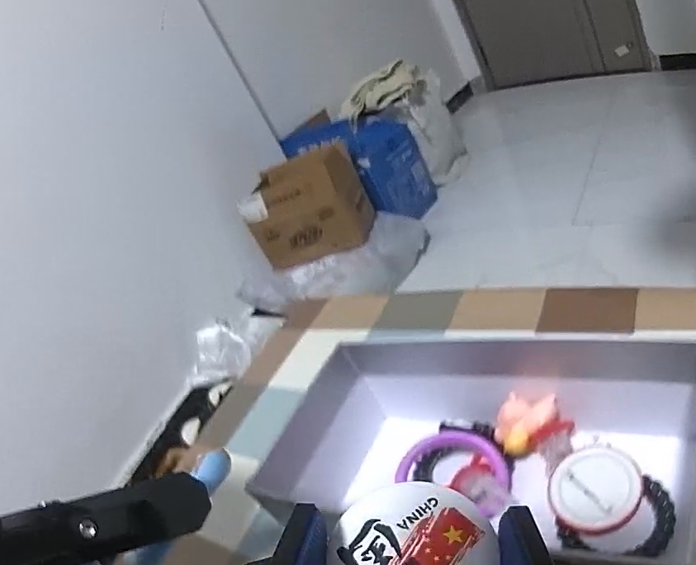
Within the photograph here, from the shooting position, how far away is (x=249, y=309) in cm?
130.2

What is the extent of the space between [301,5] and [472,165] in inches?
31.81

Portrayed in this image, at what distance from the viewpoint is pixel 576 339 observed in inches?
7.55

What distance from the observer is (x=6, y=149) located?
0.85 metres

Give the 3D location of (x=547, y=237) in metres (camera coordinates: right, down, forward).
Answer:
(0.465, -0.118, 1.139)

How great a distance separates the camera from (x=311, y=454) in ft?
0.79

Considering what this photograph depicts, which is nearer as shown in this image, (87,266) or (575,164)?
(87,266)

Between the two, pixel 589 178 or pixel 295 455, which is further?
pixel 589 178

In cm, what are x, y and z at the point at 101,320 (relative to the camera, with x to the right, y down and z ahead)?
(-53.4, 5.9, 101.3)

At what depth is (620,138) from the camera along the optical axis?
4.742 feet

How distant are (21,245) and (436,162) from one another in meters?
1.20

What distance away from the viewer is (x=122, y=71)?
1056mm

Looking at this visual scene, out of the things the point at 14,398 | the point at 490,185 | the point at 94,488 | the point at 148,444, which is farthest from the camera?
the point at 490,185

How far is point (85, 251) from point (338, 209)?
57.4 cm

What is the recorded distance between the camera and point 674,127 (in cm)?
138.2

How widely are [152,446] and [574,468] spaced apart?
1.06m

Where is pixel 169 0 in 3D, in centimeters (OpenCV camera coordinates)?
(-48.3, -76.4, 114.2)

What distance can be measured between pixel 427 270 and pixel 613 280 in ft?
1.52

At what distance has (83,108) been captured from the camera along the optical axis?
984mm

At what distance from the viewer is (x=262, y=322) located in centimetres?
118.5

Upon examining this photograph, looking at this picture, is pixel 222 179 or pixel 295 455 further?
pixel 222 179

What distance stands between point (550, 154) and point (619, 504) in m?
1.54

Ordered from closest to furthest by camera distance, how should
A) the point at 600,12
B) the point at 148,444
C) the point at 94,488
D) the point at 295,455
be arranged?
the point at 295,455
the point at 94,488
the point at 148,444
the point at 600,12
